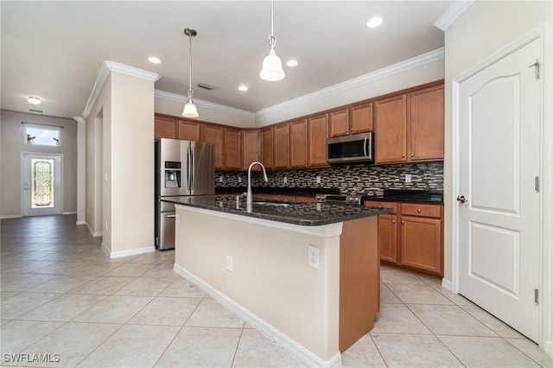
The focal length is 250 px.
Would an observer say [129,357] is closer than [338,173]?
Yes

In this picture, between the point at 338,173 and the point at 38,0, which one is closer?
the point at 38,0

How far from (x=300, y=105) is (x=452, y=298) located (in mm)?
3949

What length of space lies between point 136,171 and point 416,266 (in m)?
3.91

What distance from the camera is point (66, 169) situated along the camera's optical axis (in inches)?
295

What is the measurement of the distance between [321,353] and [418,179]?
2702 millimetres

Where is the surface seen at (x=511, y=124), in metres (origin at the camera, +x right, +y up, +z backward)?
(1.75, 0.44, -1.86)

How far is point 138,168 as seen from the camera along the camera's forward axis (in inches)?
144

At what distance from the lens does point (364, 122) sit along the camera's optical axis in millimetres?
3602

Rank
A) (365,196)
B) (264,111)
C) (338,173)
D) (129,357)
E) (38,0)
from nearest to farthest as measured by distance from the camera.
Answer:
1. (129,357)
2. (38,0)
3. (365,196)
4. (338,173)
5. (264,111)

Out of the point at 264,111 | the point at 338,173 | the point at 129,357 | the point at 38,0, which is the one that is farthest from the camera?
the point at 264,111

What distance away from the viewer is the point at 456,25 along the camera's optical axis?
2.40m

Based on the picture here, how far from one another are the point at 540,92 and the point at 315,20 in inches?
74.8

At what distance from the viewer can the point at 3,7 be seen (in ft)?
7.55

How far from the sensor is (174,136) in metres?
4.39

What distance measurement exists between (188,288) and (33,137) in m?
7.79

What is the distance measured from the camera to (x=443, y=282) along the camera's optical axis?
8.29 feet

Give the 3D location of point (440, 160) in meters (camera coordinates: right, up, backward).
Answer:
(1.90, 0.28, -2.88)

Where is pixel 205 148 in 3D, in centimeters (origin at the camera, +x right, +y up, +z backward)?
(-125, 63, -437)

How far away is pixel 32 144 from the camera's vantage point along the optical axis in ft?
22.8

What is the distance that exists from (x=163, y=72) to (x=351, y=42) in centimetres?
268

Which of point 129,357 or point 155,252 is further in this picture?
point 155,252

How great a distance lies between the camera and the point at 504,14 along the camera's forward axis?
190 centimetres
